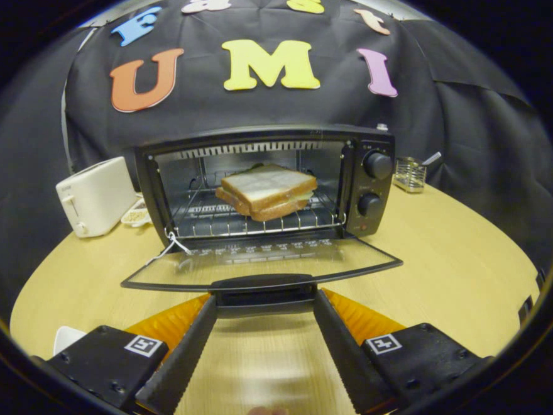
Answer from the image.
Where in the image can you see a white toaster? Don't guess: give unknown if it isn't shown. (94, 196)
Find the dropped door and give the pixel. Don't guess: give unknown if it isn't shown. (263, 264)
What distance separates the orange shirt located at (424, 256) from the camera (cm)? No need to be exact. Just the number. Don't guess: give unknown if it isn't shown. unknown
